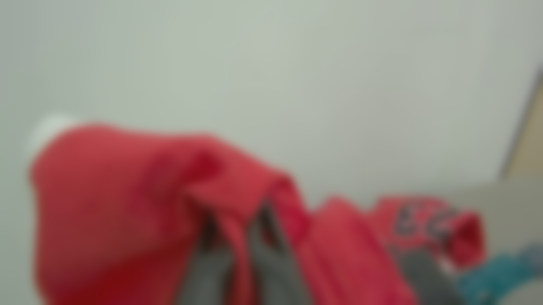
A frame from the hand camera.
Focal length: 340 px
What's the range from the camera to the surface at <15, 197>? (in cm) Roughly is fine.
52
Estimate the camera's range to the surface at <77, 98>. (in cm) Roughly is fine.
54
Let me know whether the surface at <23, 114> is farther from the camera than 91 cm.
Nope
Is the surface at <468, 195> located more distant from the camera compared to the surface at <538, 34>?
Nope
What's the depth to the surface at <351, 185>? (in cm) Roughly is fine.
105
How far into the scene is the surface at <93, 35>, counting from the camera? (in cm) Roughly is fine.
53
